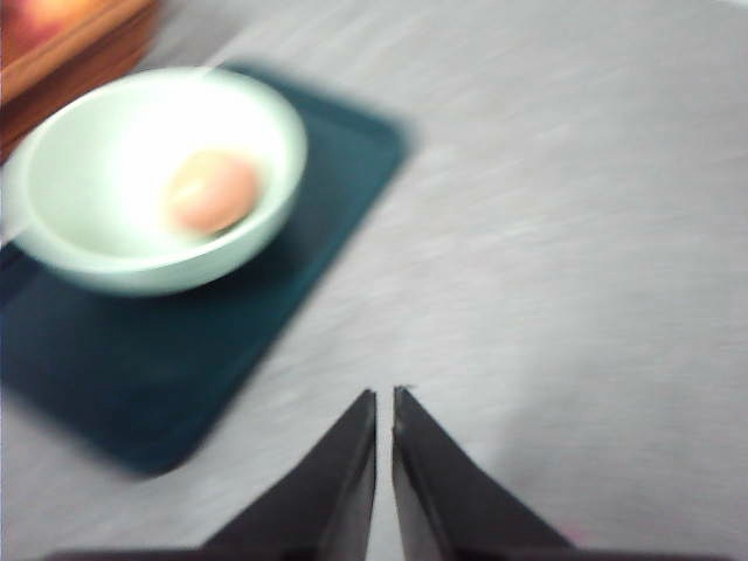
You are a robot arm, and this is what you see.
the tray located at column 138, row 374–the bowl located at column 84, row 180 distance (cm) ... 11
the egg physical width (cm) ... 5
viewer distance to the egg (cm) ... 28
